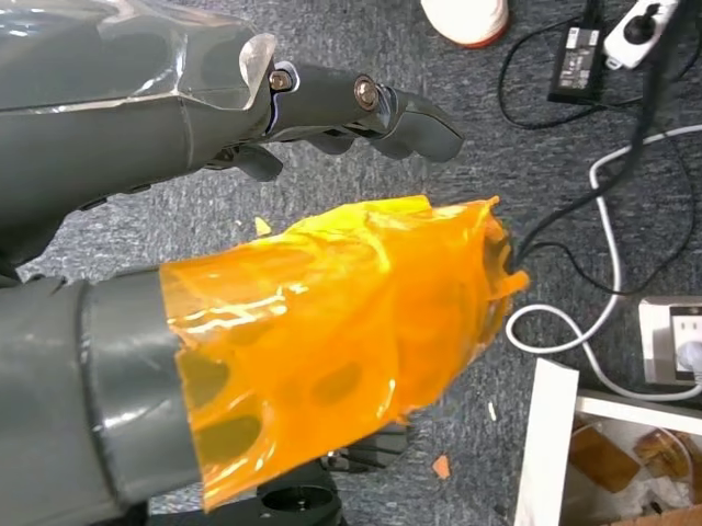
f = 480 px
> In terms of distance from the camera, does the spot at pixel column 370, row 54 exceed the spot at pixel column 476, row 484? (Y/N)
Y.
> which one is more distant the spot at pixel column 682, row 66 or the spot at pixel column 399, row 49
It would be the spot at pixel column 399, row 49.
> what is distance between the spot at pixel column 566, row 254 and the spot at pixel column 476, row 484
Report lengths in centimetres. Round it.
34 centimeters or so.
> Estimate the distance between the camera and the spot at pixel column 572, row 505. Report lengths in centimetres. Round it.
Maybe 60 centimeters.
